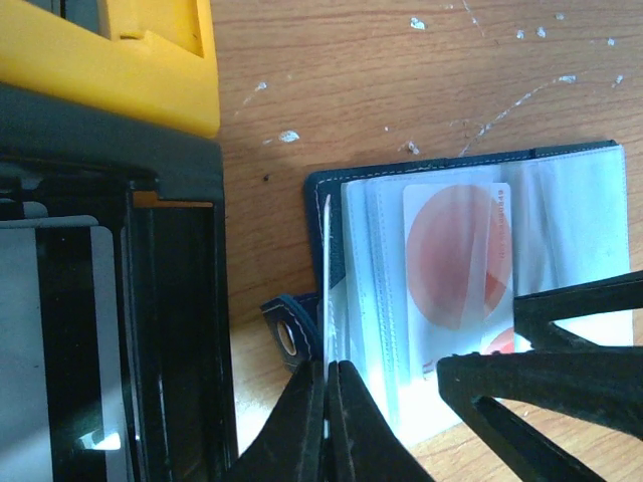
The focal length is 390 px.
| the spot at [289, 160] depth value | 13.3 centimetres. |
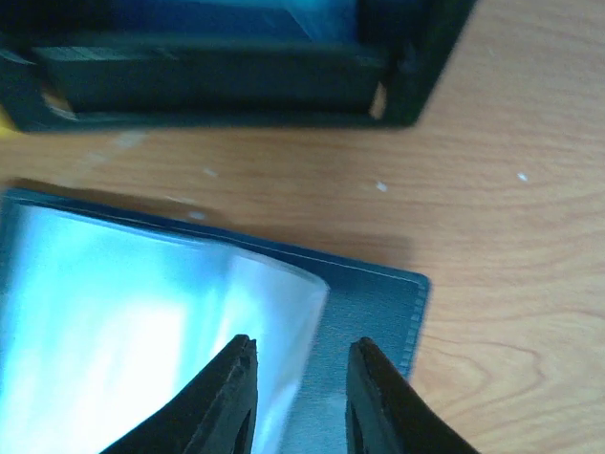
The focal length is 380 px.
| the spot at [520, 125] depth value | 15.9 centimetres. |
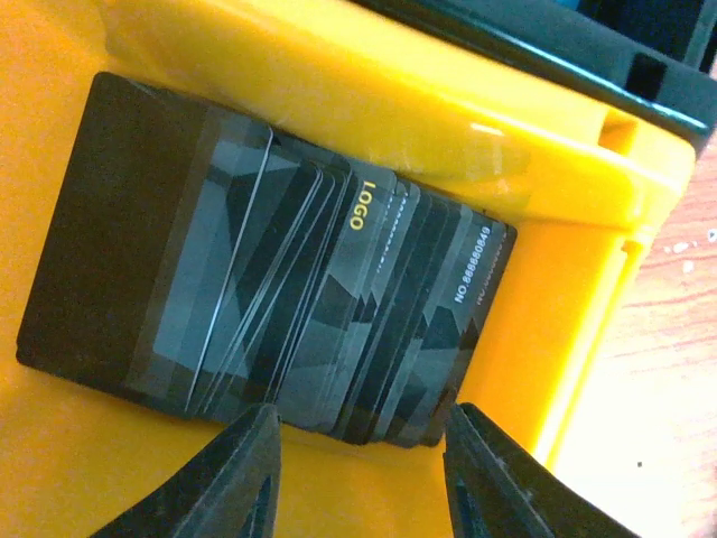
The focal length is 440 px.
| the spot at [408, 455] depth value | 15.8 centimetres. |
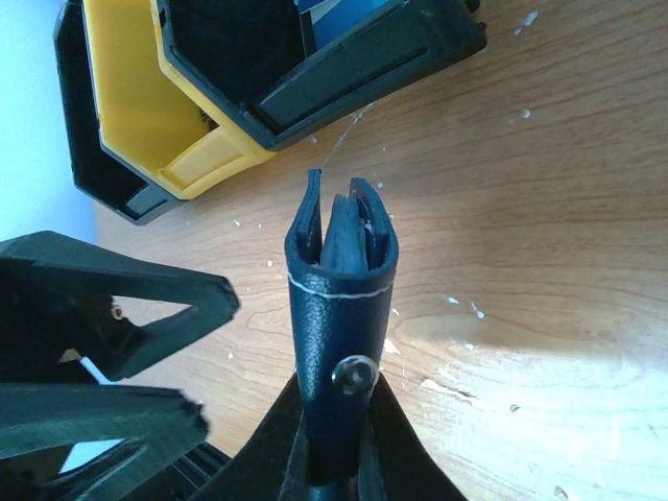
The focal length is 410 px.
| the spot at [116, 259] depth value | 14.1 centimetres. |
